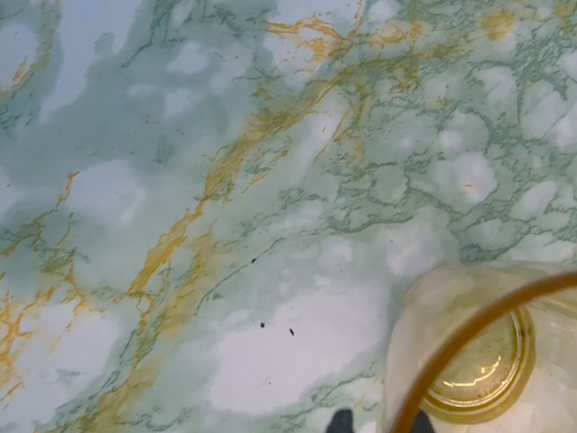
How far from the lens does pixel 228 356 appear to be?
0.230 metres

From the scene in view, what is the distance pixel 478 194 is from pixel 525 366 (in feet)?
0.237

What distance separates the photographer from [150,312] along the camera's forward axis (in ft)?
0.769

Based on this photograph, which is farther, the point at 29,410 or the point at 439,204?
the point at 29,410

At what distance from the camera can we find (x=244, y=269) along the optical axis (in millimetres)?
229

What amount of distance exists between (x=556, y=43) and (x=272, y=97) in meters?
0.135

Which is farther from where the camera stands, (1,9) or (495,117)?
(1,9)

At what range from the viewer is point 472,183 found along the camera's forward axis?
0.702ft

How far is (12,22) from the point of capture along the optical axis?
0.244m

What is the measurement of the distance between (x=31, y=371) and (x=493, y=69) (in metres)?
0.237

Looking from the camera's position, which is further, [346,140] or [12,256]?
[12,256]

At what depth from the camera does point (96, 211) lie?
23.8cm

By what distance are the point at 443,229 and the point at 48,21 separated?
20.2cm

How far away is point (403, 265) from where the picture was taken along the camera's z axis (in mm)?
219

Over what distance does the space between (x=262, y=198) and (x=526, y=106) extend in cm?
12.7

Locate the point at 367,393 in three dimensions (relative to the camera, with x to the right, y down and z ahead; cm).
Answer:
(3.6, 7.0, 22.1)

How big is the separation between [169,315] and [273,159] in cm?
7.7

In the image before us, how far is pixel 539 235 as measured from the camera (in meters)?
0.210

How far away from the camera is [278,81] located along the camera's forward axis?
0.227m

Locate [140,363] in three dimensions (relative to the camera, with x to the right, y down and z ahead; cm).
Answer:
(-6.0, 5.7, 23.5)

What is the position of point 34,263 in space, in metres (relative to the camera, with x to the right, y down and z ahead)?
(-0.107, 0.017, 0.242)
